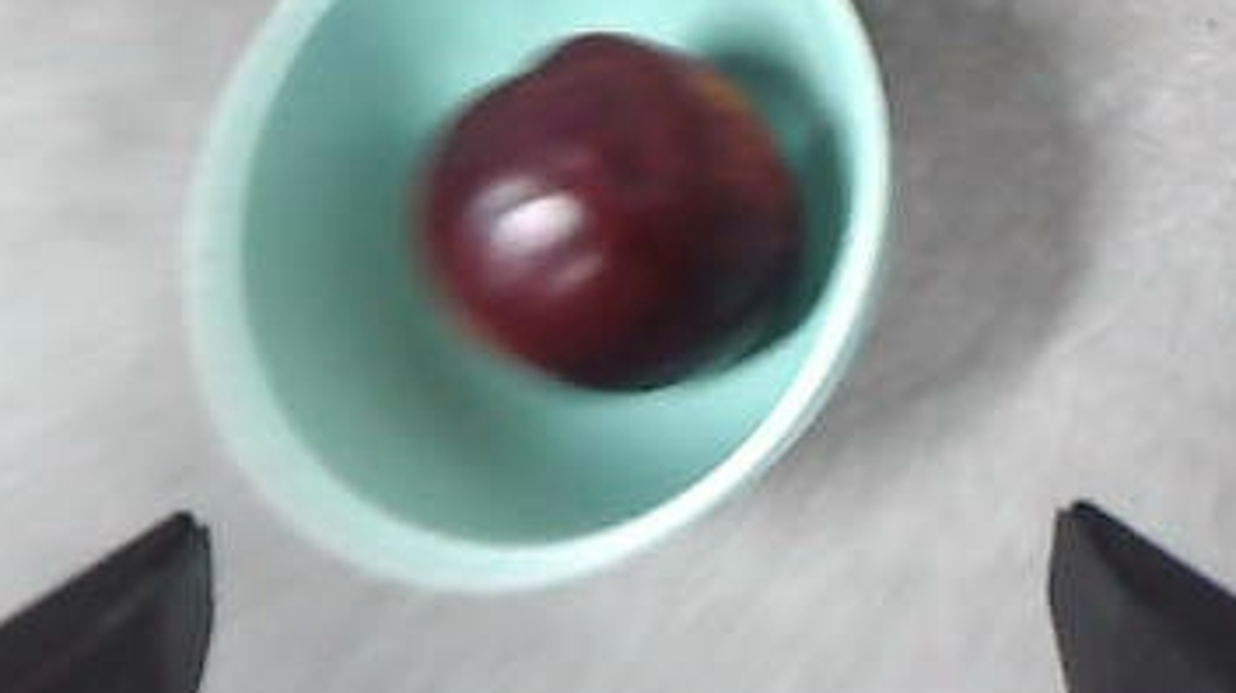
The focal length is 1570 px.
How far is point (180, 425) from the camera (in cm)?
33.3
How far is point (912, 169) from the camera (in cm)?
28.7
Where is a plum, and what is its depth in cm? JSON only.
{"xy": [607, 201], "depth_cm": 23.9}
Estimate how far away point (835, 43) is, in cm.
22.9
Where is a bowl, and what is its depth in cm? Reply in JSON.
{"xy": [435, 463], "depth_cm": 26.5}
